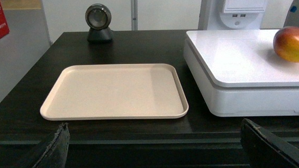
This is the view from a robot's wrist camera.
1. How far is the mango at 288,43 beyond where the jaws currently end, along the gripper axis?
294 mm
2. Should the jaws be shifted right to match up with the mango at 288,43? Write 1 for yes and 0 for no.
1
